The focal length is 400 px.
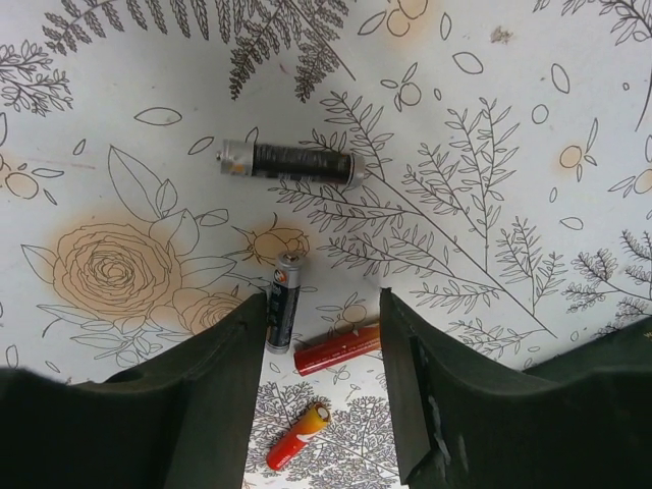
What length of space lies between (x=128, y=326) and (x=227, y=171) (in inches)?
2.89

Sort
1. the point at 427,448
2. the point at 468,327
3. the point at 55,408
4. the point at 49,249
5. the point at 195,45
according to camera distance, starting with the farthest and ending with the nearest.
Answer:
the point at 468,327
the point at 49,249
the point at 195,45
the point at 427,448
the point at 55,408

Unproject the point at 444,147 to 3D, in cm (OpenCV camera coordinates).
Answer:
(3.8, -3.3, 12.9)

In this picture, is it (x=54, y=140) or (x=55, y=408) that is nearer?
(x=55, y=408)

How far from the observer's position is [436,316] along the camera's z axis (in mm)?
170

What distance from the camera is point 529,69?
0.393ft

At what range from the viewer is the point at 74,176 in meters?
0.116

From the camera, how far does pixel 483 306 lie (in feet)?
0.560

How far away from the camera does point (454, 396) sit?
0.205 ft

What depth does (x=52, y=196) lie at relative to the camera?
118 millimetres

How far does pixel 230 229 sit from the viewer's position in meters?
0.133

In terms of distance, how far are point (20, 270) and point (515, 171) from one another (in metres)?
0.169

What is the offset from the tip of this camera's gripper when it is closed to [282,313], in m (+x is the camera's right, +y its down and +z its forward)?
(-0.015, 0.005, -0.001)

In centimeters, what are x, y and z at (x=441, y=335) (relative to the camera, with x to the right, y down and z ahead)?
(2.9, 2.2, 10.0)

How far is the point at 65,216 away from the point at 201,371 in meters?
0.080

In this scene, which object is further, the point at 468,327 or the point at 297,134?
the point at 468,327

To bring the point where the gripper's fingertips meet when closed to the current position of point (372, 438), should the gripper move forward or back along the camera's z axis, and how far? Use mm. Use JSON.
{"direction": "forward", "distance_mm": 63}

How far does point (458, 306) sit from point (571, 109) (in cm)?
8.3

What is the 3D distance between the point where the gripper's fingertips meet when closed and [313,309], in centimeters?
1.0

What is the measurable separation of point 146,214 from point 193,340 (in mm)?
51

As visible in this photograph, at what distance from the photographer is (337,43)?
10.8cm

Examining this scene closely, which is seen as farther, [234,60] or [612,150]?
[612,150]

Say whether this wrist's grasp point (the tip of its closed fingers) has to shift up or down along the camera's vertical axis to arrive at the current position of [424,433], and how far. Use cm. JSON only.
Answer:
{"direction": "down", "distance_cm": 1.9}

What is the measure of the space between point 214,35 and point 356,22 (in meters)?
0.037

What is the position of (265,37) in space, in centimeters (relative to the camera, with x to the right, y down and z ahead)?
(-1.6, -5.6, 10.5)

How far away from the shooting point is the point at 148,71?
105mm

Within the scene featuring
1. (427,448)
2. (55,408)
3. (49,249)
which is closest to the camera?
(55,408)
